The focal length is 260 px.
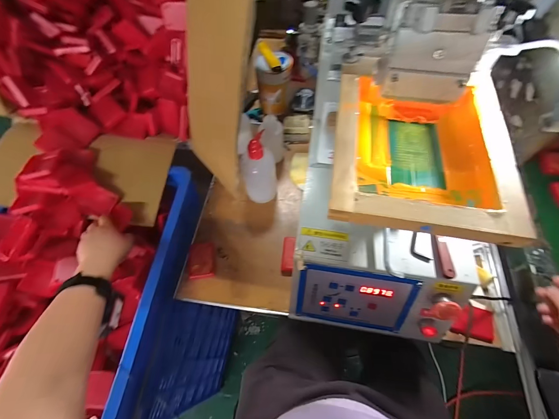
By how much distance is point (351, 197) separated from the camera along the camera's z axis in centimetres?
28.1

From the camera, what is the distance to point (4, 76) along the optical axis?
580 mm

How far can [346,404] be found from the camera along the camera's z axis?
1.146ft

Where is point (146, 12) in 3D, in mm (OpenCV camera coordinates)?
(-332, -493, 654)

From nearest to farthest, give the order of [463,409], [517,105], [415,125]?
[415,125]
[517,105]
[463,409]

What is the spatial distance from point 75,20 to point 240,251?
0.66m

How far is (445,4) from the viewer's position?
0.27 metres

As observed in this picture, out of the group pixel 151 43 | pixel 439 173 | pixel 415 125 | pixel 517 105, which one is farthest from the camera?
pixel 151 43

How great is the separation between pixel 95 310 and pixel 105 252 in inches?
4.88

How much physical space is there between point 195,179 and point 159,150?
110mm

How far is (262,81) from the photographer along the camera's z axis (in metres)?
0.74

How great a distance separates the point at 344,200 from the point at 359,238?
170 mm

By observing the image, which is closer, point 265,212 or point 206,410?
point 265,212

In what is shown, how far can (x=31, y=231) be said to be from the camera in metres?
0.52

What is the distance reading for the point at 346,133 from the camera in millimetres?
324

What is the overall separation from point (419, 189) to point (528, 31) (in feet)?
1.80

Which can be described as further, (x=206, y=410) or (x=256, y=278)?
(x=206, y=410)

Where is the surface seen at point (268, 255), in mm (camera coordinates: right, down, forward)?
(-27, 108, 615)

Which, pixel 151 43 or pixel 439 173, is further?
pixel 151 43

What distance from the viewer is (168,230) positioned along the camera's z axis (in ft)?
1.77

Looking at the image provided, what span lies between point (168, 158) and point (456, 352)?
1.27 metres

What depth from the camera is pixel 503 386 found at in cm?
93.0

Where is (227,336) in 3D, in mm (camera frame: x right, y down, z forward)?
(-206, 502, 1039)
